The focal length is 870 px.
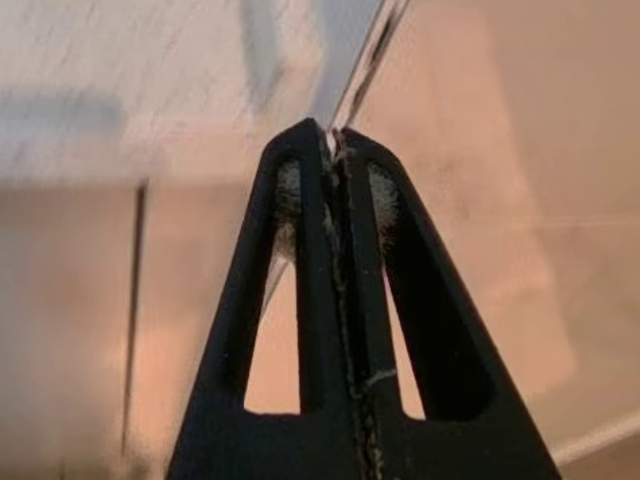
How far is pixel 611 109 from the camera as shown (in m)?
0.268

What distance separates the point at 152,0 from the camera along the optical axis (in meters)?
0.317

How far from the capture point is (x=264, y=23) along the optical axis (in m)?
0.293

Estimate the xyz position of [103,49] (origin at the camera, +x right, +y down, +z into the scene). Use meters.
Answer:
(-0.078, -0.068, 0.304)

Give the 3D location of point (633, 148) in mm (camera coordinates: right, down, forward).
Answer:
(102, -30, 291)

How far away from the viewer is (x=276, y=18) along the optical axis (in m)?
0.280

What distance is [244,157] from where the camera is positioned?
311 millimetres

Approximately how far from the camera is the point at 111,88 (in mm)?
298

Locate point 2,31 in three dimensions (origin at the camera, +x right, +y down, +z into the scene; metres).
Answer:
(-0.114, -0.074, 0.298)

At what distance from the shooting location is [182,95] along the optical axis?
30.3cm

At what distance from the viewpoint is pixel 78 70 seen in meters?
0.298

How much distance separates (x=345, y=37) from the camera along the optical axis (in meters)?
0.253
